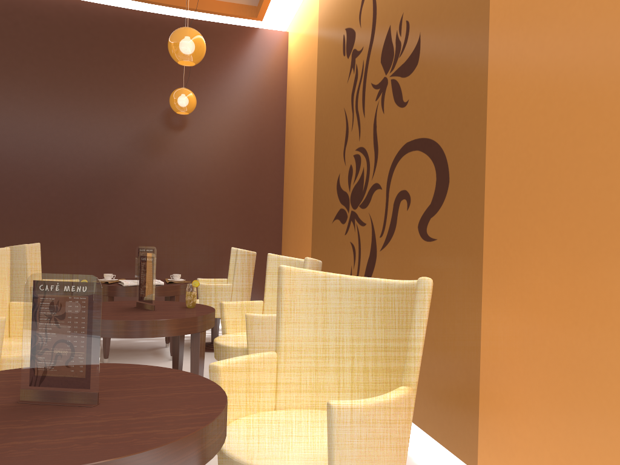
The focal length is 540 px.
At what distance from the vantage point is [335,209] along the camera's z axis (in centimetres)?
467

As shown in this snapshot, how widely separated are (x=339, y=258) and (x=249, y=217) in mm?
2528

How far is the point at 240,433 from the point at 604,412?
1.19 m

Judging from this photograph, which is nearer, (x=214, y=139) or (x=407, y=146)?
(x=407, y=146)

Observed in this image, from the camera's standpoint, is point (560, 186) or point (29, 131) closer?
point (560, 186)

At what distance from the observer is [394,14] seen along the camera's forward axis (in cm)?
352

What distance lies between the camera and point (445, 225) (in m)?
2.77

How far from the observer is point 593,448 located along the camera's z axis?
5.77 feet

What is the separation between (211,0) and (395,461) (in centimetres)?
620

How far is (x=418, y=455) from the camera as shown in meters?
2.85

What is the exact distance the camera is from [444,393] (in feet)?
8.91

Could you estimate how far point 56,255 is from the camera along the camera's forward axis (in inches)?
239

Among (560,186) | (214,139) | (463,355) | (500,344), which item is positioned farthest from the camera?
(214,139)

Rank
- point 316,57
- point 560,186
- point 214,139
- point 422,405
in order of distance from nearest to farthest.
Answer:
point 560,186 → point 422,405 → point 316,57 → point 214,139

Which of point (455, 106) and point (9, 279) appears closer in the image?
point (455, 106)

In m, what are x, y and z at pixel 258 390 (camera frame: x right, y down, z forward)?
(-0.20, 0.60, 2.05)

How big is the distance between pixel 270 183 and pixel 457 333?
4558 mm

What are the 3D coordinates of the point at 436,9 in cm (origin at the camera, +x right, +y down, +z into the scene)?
(69, -122, 295)

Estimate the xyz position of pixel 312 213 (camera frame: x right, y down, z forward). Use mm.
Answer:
(28, -193, 5423)

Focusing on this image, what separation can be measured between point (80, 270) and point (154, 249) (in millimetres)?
1631

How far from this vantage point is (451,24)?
2.78m

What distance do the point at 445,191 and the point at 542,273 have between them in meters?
0.85

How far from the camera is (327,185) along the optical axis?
4.94 metres
